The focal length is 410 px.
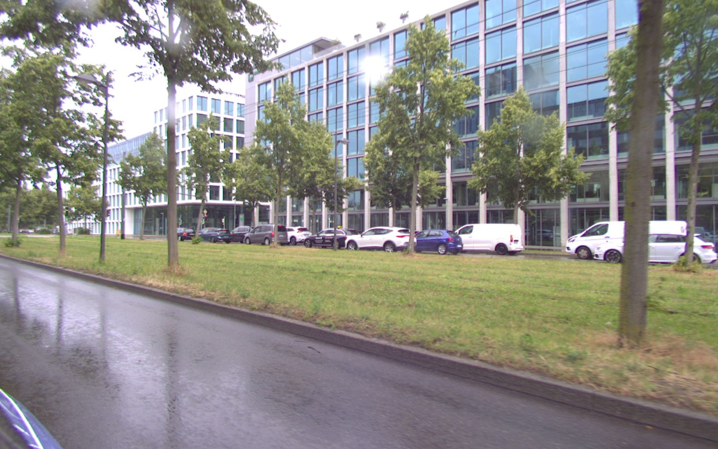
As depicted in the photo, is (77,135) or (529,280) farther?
(77,135)

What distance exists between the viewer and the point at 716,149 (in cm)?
3016

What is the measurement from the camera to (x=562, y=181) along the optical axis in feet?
89.4

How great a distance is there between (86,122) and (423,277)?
16.3m

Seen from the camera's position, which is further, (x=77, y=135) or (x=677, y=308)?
(x=77, y=135)

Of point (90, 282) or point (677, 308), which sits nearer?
point (677, 308)

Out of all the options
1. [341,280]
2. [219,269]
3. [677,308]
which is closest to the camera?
[677,308]

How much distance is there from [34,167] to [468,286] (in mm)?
24701

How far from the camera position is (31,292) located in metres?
9.55

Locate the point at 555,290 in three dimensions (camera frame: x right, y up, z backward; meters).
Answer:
(4.16, -1.36, -8.87)

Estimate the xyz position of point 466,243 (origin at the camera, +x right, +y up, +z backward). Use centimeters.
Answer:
(673, -117, -2611)

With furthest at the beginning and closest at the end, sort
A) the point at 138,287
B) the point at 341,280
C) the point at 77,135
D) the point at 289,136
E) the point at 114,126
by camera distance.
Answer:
the point at 289,136
the point at 114,126
the point at 77,135
the point at 341,280
the point at 138,287

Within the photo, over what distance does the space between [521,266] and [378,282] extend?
6.97 meters

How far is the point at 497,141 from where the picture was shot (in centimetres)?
2725

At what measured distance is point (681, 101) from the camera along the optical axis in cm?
1282

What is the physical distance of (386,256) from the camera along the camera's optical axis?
20.7m

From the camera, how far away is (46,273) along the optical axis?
13.5 meters

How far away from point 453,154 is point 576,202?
1002 inches

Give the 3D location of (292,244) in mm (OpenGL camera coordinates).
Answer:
(-5985, -1754, -37190)

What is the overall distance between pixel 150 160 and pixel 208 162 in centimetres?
1019

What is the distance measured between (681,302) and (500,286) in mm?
3271

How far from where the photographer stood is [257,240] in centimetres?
3514

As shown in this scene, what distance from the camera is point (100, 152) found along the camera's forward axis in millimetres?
17116
